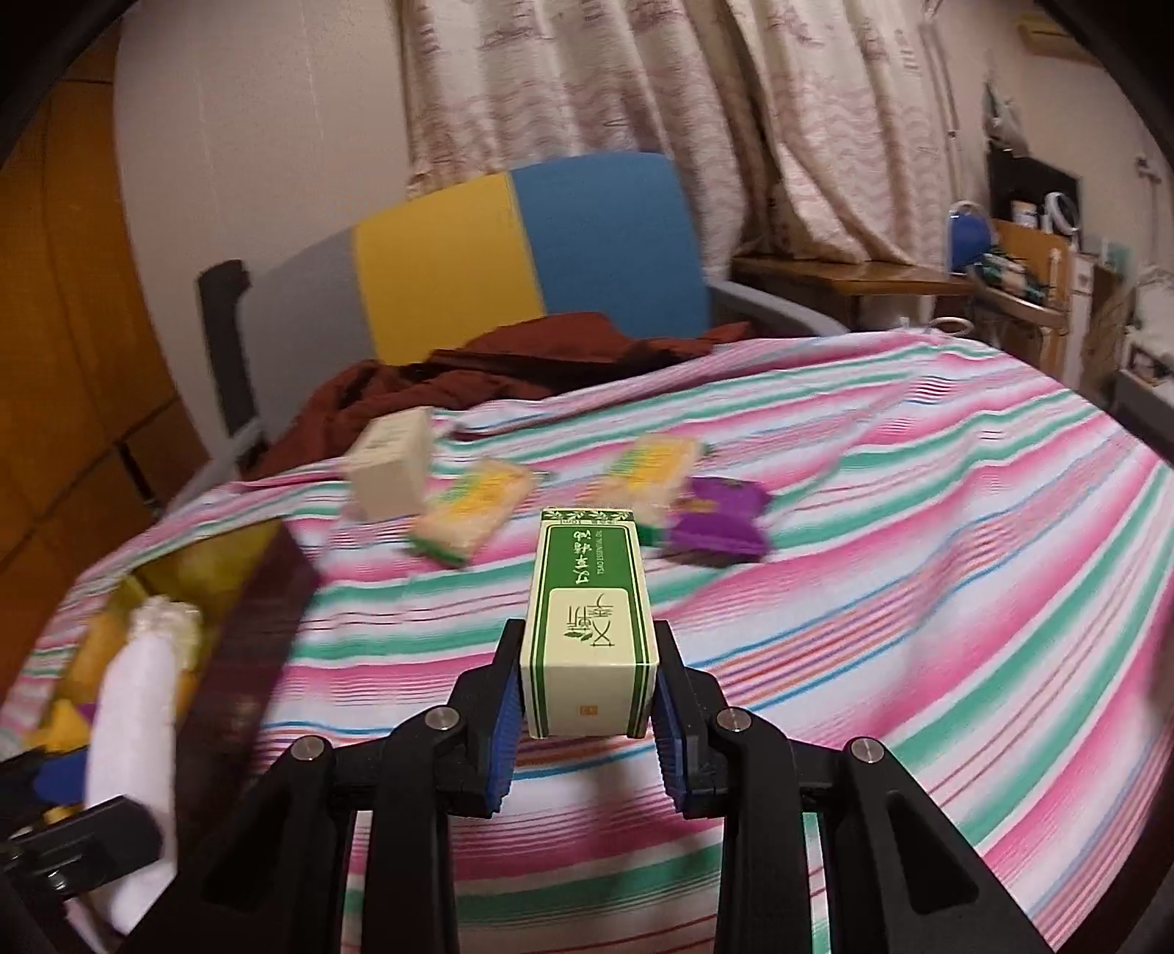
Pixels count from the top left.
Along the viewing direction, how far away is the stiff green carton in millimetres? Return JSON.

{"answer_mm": 103}

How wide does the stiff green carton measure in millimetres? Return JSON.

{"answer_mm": 30}

